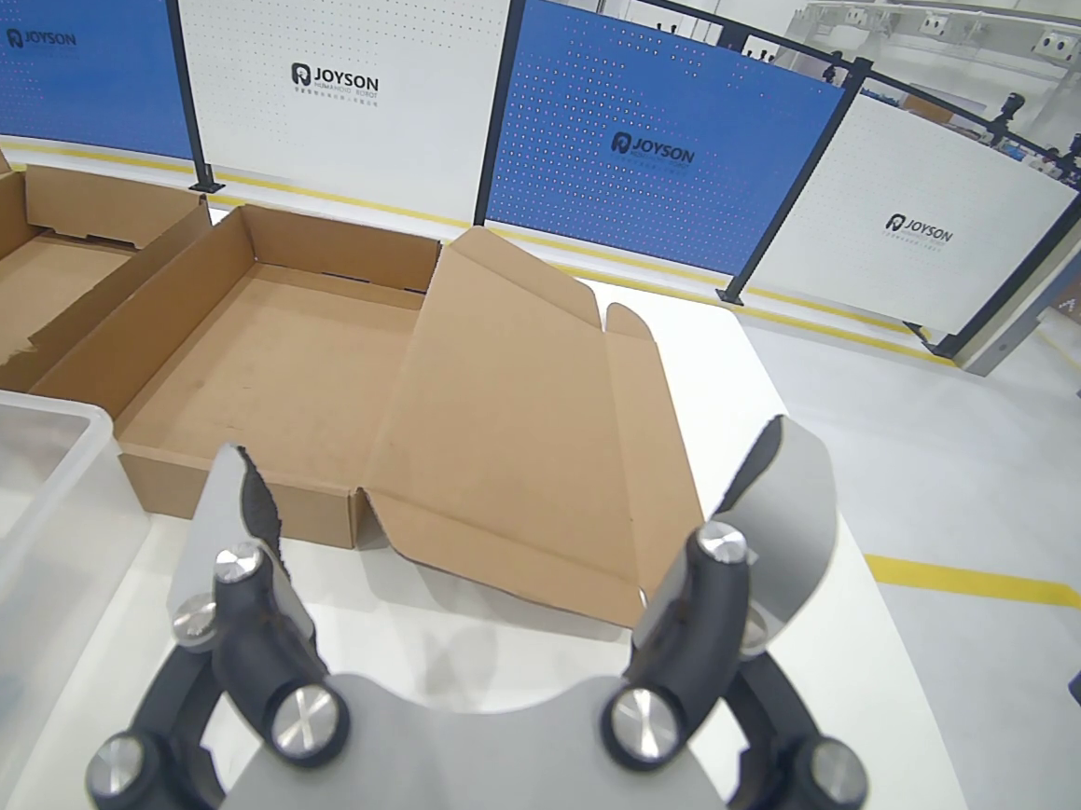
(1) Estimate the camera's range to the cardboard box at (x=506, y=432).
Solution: Roughly 33.6 centimeters.
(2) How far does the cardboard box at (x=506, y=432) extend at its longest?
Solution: Roughly 48.1 centimeters.
